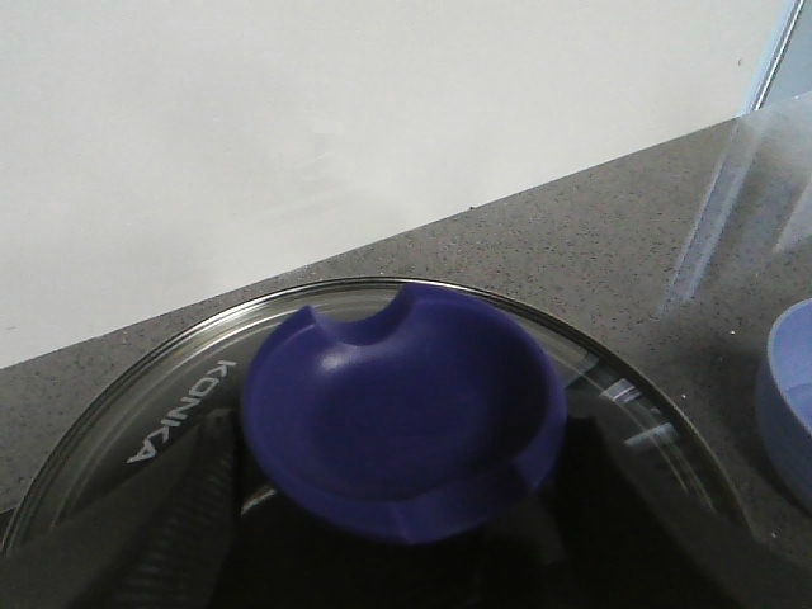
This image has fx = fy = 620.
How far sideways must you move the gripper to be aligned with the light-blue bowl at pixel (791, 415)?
181mm to the right

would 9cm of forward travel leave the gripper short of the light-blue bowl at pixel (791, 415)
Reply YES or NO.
YES

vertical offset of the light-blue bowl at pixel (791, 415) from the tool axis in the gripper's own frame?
90mm down

